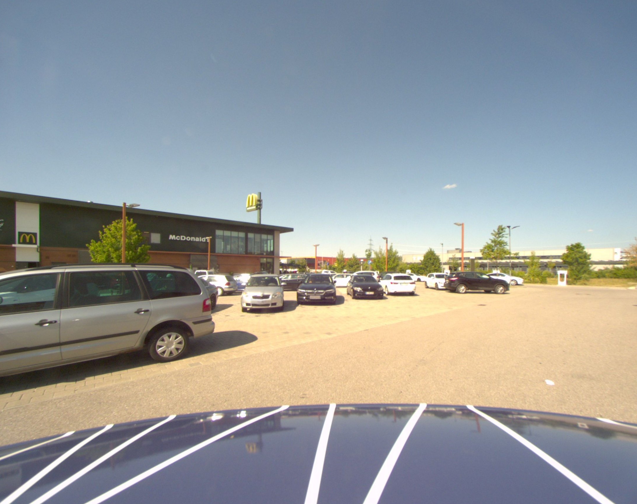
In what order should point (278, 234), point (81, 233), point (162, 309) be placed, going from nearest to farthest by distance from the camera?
point (162, 309), point (81, 233), point (278, 234)

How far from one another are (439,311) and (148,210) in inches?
1475

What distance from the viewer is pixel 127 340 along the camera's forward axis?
441cm

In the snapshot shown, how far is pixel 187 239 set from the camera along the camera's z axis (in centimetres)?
4007

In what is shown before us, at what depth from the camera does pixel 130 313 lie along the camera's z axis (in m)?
4.49

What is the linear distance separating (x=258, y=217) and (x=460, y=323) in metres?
60.7

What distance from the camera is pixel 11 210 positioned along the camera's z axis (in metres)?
30.1

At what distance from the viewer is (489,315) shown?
976cm

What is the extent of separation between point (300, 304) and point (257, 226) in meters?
34.7

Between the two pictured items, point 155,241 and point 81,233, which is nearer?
point 81,233

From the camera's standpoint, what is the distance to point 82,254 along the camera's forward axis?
106 ft

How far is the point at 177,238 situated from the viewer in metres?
39.3

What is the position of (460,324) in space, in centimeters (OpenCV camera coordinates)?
(449, 229, 801)

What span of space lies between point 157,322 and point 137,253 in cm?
1656

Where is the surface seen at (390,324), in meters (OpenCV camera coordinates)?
(2.39, 2.38, 8.50)

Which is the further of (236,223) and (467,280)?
(236,223)

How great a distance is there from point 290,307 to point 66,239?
34075 mm

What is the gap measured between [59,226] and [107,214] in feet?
15.2

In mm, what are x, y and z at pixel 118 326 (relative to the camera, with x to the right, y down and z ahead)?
(-3161, 1190, 4368)

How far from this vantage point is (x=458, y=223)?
23577 millimetres

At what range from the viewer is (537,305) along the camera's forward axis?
12175mm

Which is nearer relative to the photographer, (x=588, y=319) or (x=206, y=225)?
(x=588, y=319)

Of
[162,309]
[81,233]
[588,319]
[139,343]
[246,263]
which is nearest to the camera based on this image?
[139,343]
